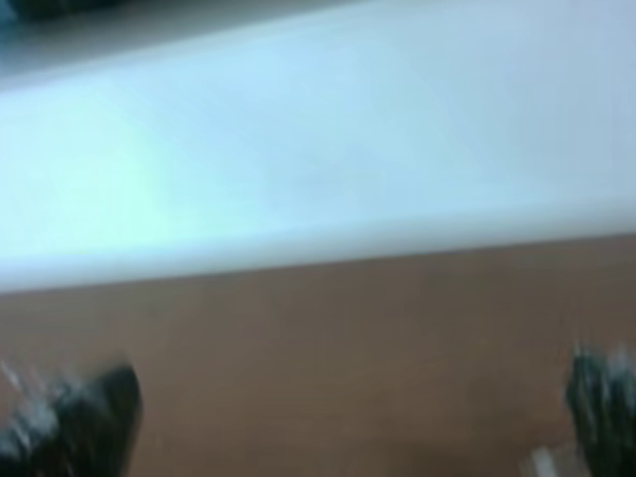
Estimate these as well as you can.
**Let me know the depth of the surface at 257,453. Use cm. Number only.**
40.6

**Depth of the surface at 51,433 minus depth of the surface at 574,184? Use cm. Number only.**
-47.1

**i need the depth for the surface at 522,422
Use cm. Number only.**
37.4

